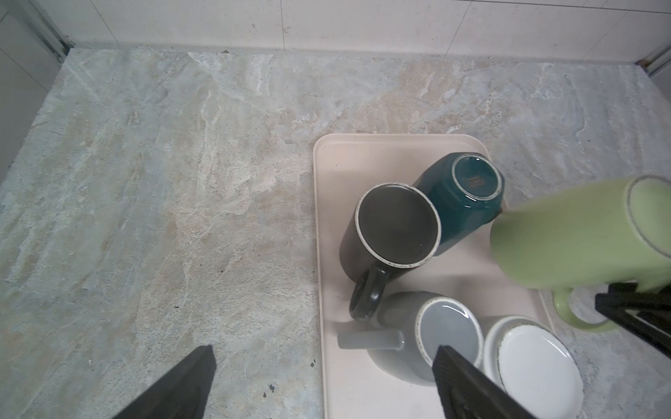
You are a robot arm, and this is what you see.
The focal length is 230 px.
If the black mug located at (391, 228) is handed over to where the green mug located at (566, 235) sits, which way does it travel in the image, right or left?
Answer: Right
With pixel x growing to the right, is the x of the green mug located at (566, 235) minus the x of the teal mug located at (461, 196) positive or negative?
Answer: Positive
To line the white mug located at (534, 358) up vertically with the black mug located at (391, 228) in the picture, must the white mug located at (534, 358) slide to the left?
Answer: Yes
